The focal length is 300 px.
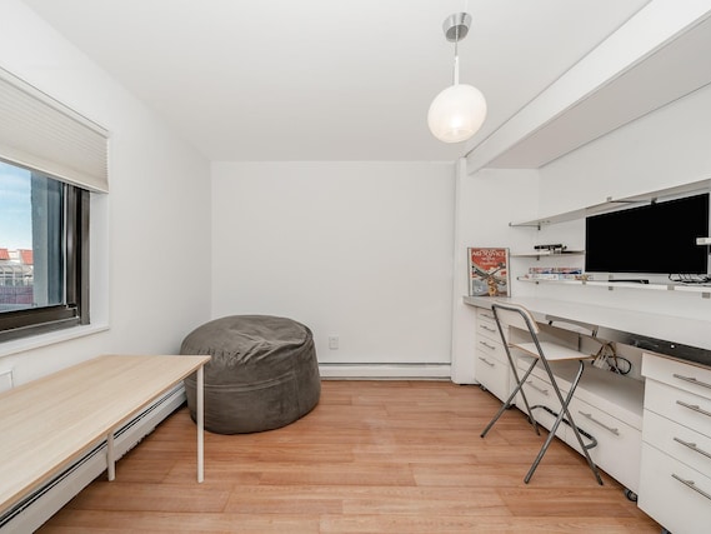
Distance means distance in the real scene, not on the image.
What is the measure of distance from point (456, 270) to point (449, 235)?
1.38 ft

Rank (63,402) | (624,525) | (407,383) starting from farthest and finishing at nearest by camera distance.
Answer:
(407,383) → (624,525) → (63,402)

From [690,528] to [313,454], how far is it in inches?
69.7

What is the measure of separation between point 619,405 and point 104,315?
295cm

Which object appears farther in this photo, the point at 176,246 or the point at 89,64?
the point at 176,246

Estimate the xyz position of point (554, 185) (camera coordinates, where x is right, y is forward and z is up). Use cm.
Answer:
(188, 282, 77)

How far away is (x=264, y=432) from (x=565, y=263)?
2908 millimetres

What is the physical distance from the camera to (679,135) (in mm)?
1761

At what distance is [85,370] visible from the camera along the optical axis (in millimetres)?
1513

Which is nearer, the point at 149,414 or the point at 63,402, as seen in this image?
the point at 63,402

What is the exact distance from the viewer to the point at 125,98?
6.49ft

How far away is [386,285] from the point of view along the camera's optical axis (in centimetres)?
326

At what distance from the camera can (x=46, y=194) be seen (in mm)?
1661

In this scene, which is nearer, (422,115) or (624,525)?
(624,525)

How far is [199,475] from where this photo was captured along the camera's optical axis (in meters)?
1.66

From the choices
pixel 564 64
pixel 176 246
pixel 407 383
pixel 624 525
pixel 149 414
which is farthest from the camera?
pixel 407 383

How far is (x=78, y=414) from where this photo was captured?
3.50 ft

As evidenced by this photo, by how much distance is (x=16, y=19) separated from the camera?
135cm

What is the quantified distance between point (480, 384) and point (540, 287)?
1134mm

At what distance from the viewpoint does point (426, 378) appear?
320 cm

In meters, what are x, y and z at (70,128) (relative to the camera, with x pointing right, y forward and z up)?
(-1.49, 1.59, 0.73)

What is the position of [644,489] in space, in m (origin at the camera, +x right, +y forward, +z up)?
(1.34, 1.38, -1.03)

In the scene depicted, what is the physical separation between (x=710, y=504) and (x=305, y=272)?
117 inches
